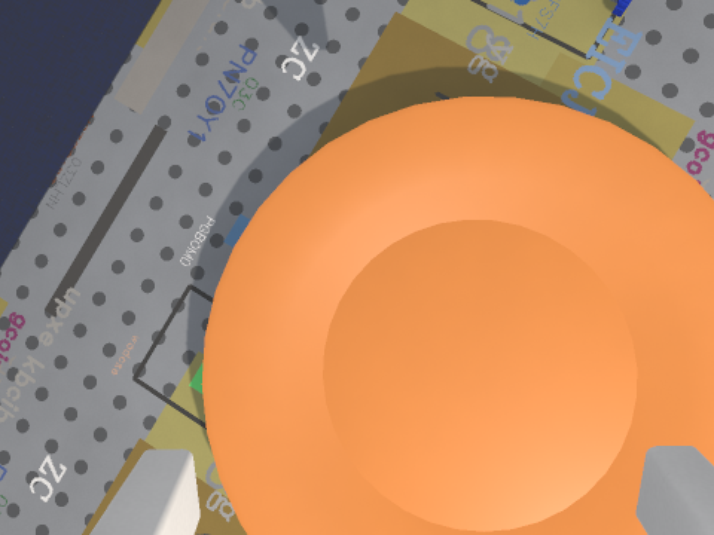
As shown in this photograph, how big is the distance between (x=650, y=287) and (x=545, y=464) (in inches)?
3.47

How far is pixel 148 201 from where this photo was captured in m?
0.30

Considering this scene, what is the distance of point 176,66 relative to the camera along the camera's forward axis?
0.983 ft

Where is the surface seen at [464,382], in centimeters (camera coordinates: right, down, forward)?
(4.8, 5.1, 26.9)

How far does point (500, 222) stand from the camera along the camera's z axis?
0.27 m

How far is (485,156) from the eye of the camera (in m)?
0.27

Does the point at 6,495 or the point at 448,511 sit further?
the point at 6,495

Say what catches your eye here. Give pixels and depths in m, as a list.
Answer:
- plate (485, 332): 0.269 m

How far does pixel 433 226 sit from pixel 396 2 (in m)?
0.11

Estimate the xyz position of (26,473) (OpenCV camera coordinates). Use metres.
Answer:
(-0.161, 0.100, 0.293)

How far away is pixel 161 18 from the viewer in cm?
30.2

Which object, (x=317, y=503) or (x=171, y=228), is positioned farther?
(x=171, y=228)

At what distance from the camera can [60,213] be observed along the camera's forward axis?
0.30 meters

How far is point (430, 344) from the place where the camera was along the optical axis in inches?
10.69

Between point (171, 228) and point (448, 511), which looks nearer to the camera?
point (448, 511)

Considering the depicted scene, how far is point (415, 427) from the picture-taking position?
0.884 feet

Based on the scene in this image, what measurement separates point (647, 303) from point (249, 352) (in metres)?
0.17

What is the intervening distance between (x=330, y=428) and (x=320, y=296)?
6.0 centimetres
